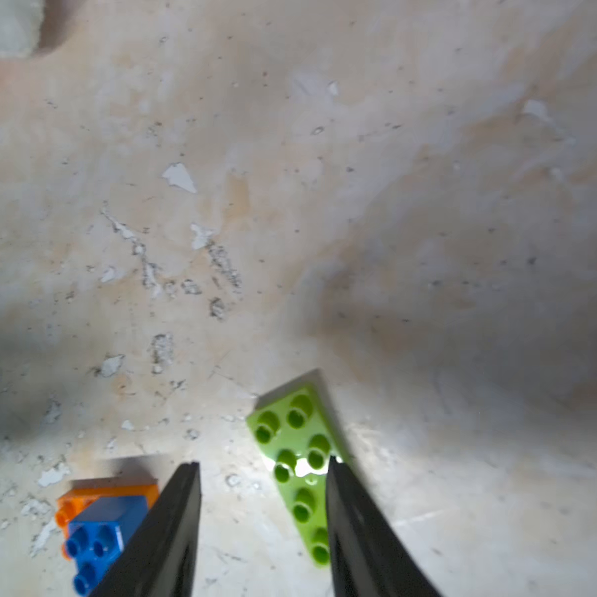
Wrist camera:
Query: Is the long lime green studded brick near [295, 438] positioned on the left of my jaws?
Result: No.
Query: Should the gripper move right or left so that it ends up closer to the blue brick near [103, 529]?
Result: Left.
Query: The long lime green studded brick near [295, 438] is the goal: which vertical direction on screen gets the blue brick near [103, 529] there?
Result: Up.
